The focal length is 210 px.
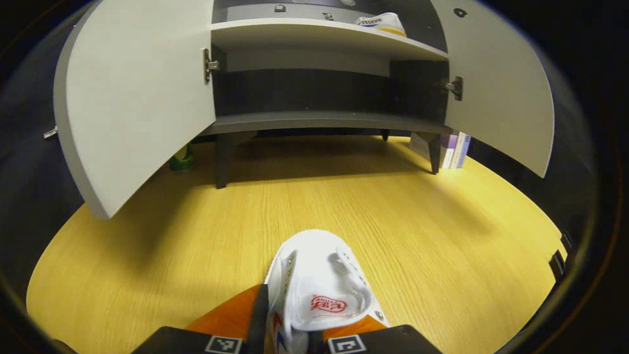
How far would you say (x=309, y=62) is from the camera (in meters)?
0.490

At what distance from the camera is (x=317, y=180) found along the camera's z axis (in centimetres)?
38.5

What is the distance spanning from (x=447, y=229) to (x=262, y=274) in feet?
0.889

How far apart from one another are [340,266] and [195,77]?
28.2cm

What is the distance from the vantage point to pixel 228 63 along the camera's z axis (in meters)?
0.441

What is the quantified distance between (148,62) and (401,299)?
330 millimetres

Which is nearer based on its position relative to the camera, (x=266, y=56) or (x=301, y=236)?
(x=301, y=236)

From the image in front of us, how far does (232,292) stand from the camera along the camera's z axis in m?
0.164

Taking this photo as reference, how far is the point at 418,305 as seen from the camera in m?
0.153

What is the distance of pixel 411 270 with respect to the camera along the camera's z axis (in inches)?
7.78

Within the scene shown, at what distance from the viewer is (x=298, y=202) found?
31.6 cm

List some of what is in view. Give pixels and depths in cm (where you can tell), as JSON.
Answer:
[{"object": "floor", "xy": [182, 247], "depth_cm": 21.0}, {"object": "white shelf", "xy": [316, 34]}, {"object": "cabinet", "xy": [322, 73], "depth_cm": 51.3}]

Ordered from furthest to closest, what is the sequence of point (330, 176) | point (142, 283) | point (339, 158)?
point (339, 158) → point (330, 176) → point (142, 283)

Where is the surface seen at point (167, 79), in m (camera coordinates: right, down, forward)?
(-0.123, -0.102, 0.126)

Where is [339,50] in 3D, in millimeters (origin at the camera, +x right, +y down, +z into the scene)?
(81, -388, 453)

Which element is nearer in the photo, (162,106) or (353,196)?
(162,106)

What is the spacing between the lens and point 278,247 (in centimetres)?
23.0

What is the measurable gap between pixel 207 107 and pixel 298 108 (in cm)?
21.9
